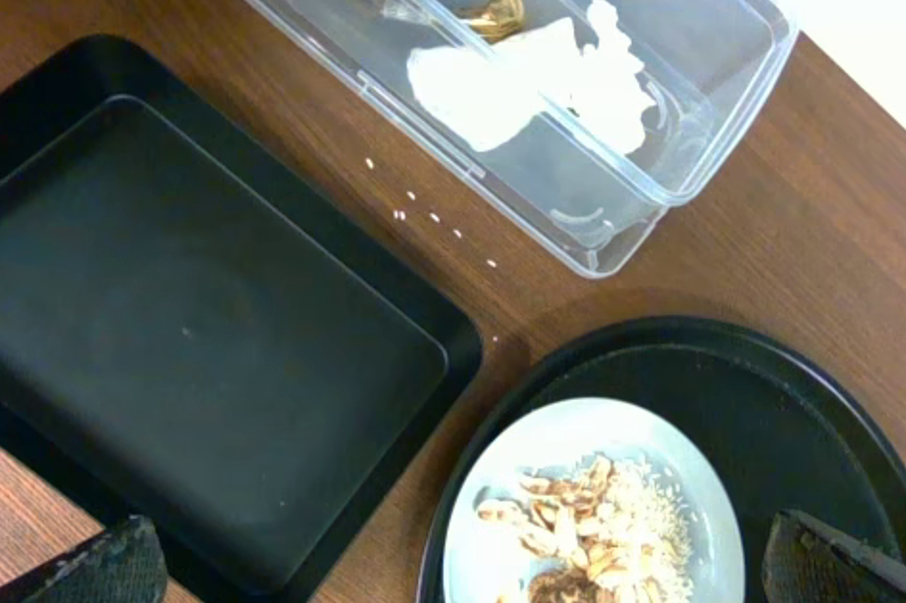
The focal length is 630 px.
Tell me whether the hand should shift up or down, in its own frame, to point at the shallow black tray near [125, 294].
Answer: down
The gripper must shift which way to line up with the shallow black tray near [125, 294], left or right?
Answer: left
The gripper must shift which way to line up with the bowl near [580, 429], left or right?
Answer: right
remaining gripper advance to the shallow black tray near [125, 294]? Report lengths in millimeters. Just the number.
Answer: 232
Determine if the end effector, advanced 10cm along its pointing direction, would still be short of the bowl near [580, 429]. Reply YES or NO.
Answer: YES
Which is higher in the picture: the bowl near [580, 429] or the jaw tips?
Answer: the bowl near [580, 429]
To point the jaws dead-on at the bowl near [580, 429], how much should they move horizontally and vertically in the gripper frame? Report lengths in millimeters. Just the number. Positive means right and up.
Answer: [67, -146]
